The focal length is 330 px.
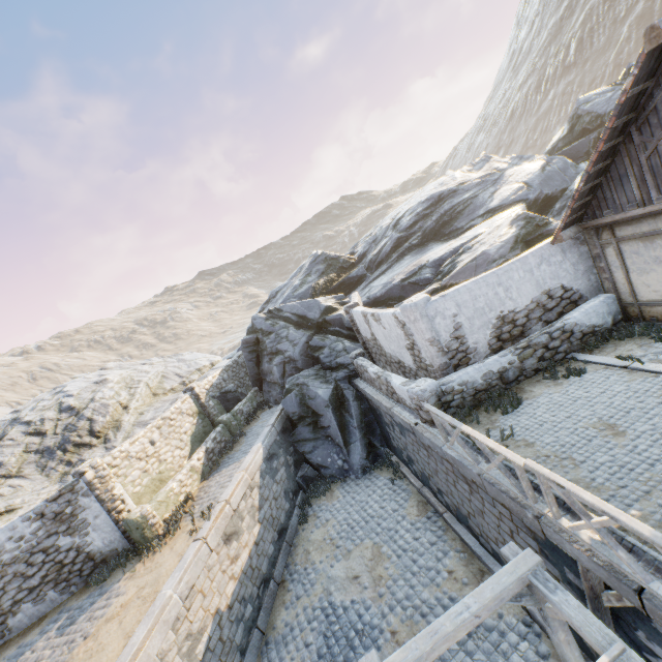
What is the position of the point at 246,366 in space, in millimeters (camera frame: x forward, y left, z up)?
(21484, 5472, -2316)

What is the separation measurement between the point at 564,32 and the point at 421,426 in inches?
4468

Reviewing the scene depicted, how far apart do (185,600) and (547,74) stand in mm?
112450

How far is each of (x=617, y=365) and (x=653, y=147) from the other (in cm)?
454

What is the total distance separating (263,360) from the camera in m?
19.1

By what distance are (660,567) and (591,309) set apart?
21.5 ft

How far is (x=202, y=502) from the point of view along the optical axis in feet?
38.2

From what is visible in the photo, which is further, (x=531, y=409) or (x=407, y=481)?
(x=407, y=481)

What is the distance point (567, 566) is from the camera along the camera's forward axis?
547 cm

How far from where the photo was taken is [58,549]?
10117 mm

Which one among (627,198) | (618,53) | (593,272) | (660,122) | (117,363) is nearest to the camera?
(660,122)

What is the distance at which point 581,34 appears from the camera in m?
71.7

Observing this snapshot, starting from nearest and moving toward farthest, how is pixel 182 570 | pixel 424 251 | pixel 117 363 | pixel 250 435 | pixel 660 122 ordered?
pixel 660 122 → pixel 182 570 → pixel 250 435 → pixel 424 251 → pixel 117 363

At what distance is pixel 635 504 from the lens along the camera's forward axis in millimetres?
4852

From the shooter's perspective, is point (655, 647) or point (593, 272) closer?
point (655, 647)

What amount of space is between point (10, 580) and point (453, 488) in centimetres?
1307

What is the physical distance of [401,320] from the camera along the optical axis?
974 cm

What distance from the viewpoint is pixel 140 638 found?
275 inches

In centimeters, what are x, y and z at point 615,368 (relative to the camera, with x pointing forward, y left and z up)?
(765, -658, -87)

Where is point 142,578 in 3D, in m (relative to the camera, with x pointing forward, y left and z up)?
(9.18, 5.24, -6.87)

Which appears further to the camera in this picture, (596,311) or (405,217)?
(405,217)

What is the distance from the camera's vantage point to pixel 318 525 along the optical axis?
12672 mm

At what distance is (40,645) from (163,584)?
3734mm
